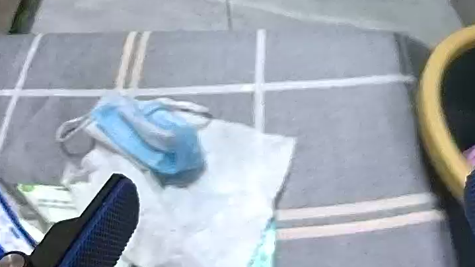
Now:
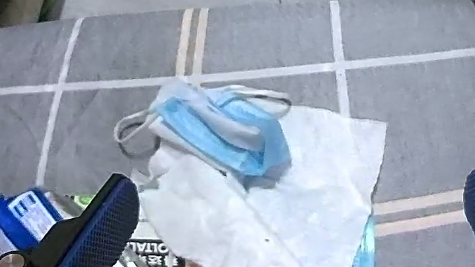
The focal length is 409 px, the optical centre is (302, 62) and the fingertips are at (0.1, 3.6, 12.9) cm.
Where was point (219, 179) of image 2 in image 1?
[138, 176]
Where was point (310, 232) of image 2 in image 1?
[214, 229]
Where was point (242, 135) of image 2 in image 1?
[158, 137]
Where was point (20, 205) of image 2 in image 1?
out of view
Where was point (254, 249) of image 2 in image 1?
[161, 237]
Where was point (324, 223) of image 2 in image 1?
[227, 221]
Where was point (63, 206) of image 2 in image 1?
[7, 190]
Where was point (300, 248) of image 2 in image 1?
[203, 241]
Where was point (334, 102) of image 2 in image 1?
[250, 118]
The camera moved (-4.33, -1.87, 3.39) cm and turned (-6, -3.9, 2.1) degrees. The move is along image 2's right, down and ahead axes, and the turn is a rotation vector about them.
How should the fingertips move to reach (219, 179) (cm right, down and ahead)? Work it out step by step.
Match in image 1: (138, 176)
Lens distortion: too large to triangulate
Estimated depth: about 25.1 cm
Right of the camera: about -5.4 cm
Down from the camera: about 7.5 cm
From the fingertips = (right, down, depth) - fingertips = (-5.4, 7.5, 25.1) - (0.1, 3.6, 12.9) = (-5.5, 3.9, 12.2) cm
Between the fingers? no
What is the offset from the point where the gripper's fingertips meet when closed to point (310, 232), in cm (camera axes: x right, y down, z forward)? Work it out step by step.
Match in image 1: (214, 229)
Lens distortion: too large to triangulate
Estimated depth: about 24.6 cm
Right of the camera: about 0.5 cm
Down from the camera: about 10.9 cm
From the fingertips = (right, down, depth) - fingertips = (0.5, 10.9, 24.6) - (0.1, 3.6, 12.9) = (0.4, 7.3, 11.7) cm
Between the fingers? no
